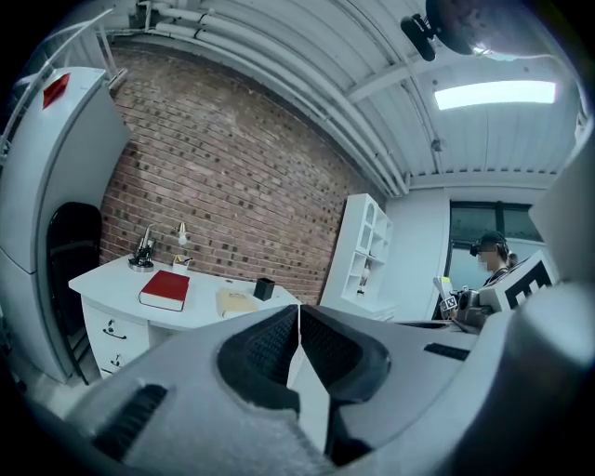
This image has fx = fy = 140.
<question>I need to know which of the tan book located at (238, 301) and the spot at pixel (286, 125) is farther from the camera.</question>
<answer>the spot at pixel (286, 125)</answer>
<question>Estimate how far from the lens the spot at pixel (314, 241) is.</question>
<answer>57 in</answer>
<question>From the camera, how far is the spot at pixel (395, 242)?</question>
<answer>80 in</answer>
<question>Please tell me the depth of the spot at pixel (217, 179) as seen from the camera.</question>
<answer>35 in</answer>
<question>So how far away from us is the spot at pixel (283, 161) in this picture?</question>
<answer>46 in</answer>
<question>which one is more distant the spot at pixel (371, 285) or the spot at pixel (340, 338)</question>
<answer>the spot at pixel (371, 285)</answer>
